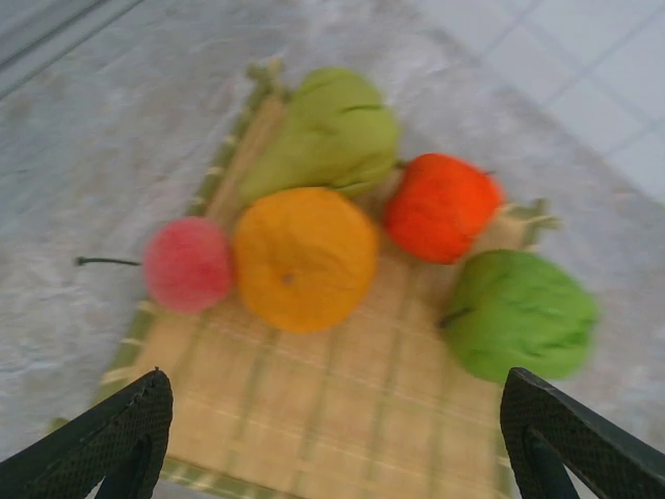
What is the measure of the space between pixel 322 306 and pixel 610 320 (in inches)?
10.04

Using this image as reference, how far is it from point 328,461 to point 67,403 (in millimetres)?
121

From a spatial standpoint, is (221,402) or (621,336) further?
(621,336)

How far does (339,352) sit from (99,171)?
158 mm

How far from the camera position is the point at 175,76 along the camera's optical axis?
244 mm

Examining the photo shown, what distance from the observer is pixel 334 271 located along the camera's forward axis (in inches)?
6.62

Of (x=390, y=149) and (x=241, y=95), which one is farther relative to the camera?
(x=241, y=95)

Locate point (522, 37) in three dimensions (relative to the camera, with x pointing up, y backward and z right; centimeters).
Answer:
(18.1, -34.3, 16.2)

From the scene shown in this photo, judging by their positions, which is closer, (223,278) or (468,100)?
(223,278)

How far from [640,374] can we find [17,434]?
0.381m

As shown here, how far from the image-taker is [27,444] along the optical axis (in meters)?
0.166

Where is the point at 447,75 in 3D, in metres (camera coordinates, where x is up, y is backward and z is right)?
(0.143, -0.330, 0.095)

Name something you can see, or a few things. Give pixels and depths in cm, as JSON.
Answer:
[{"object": "small pink-red fruit", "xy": [187, 265], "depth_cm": 16.4}, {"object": "orange fruit", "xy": [304, 258], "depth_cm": 16.8}, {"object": "red-orange fruit", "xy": [442, 206], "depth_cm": 20.5}, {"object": "bright green fruit", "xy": [520, 312], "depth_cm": 18.7}, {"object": "yellow-green fruit", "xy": [333, 135], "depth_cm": 18.9}]

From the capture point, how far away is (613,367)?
29.0 centimetres

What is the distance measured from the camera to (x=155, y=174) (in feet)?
0.725

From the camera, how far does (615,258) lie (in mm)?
329

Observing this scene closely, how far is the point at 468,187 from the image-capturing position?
8.18 inches

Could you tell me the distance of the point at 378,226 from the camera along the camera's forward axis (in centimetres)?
25.0
